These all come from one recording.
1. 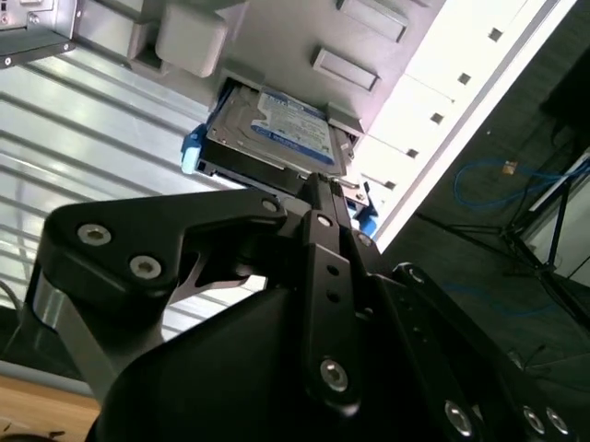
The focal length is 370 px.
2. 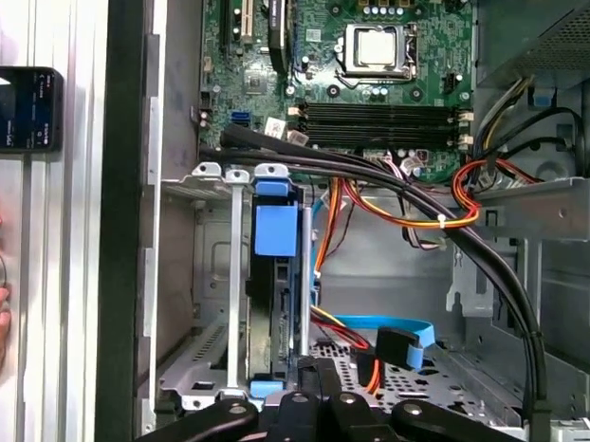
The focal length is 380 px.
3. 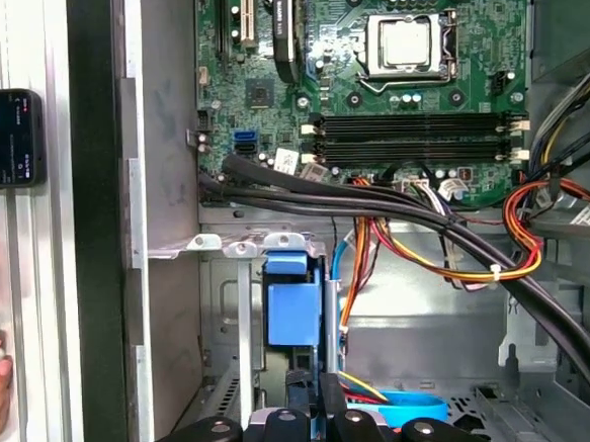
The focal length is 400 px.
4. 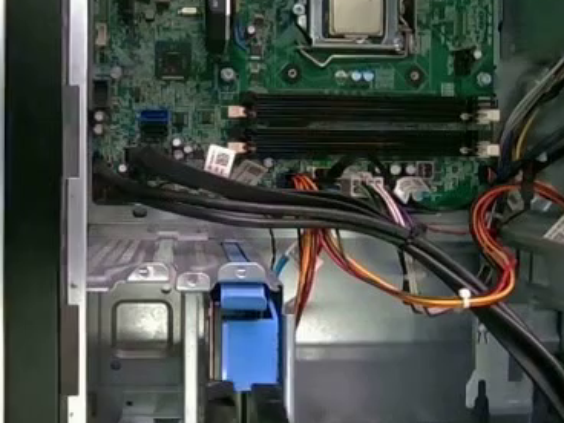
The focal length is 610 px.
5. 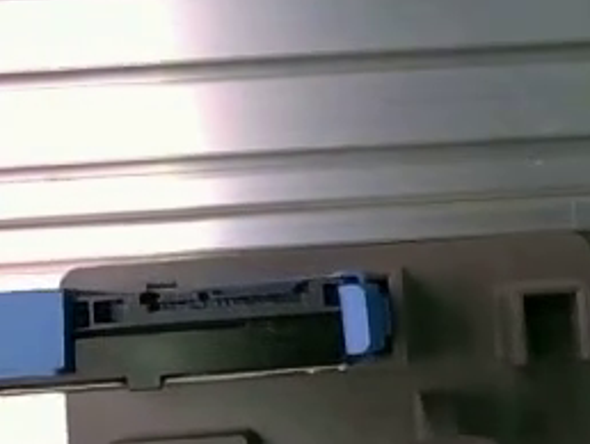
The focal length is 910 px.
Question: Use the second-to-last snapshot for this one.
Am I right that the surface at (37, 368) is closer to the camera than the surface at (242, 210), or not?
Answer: Yep

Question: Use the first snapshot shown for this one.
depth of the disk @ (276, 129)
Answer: The scene depth at the disk @ (276, 129) is 23.9 cm.

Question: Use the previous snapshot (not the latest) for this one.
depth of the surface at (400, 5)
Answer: In camera coordinates, the surface at (400, 5) has a depth of 36.5 cm.

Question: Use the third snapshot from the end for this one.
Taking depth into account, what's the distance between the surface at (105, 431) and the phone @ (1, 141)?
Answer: Going straight from the surface at (105, 431) to the phone @ (1, 141) covers 27.9 cm.

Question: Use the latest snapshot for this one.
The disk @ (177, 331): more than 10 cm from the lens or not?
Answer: Yep

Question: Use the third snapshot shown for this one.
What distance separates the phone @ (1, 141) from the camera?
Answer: From the lens, the phone @ (1, 141) is about 32.4 cm away.

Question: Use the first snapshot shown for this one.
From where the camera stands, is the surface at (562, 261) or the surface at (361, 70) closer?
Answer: The surface at (562, 261) and the surface at (361, 70) differ in depth, and the closer of them is the surface at (361, 70).

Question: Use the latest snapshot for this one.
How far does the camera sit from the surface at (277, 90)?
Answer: Measured from the camera, the surface at (277, 90) is 38.5 cm away.

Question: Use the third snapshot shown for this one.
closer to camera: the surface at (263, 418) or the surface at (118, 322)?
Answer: Out of the surface at (263, 418) and the surface at (118, 322), closest to the camera is the surface at (263, 418).

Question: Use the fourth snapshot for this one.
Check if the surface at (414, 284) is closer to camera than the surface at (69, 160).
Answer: Nope

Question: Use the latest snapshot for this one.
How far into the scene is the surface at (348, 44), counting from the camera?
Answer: The camera is separated from the surface at (348, 44) by 38.3 cm.

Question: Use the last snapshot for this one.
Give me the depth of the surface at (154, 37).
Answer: The scene depth at the surface at (154, 37) is 39.3 cm.

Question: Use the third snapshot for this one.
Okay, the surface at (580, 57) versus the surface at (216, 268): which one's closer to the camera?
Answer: Between the surface at (580, 57) and the surface at (216, 268), the one closer to the camera is the surface at (580, 57).

